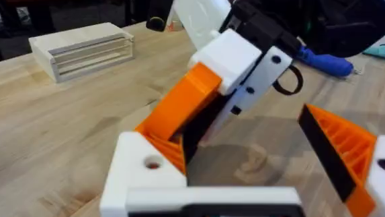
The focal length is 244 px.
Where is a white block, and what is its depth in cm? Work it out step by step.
Pixel: (82, 46)
Edge pixels: (37, 61), (132, 42)
Apparent span = sqrt((132 - 37)^2 + (61 - 42)^2) = 97 px
Real span ≈ 19.7 cm
Distance from the camera = focal length * real span / apparent span = 244 * 19.7 / 97 = 49.6 cm
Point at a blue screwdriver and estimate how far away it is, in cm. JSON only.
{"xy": [323, 62], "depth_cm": 60.1}
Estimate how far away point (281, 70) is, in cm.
18.9
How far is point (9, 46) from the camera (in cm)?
233.7
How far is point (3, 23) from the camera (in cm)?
245.7
